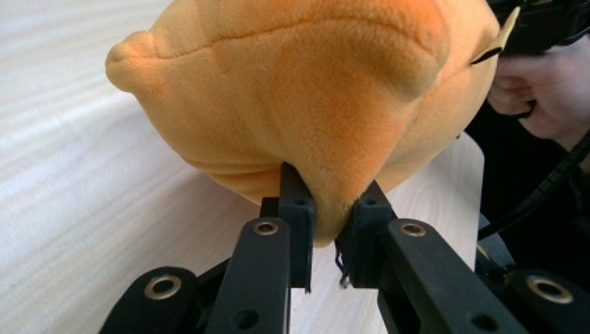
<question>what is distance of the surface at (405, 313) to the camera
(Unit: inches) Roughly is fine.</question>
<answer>3</answer>
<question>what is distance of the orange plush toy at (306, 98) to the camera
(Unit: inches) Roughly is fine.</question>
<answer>3</answer>
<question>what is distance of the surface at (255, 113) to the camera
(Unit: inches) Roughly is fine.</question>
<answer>4</answer>
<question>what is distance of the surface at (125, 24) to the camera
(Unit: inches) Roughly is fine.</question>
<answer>9</answer>
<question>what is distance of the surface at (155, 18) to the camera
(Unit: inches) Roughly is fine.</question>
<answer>10</answer>
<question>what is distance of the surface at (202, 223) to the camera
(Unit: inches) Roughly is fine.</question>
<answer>7</answer>
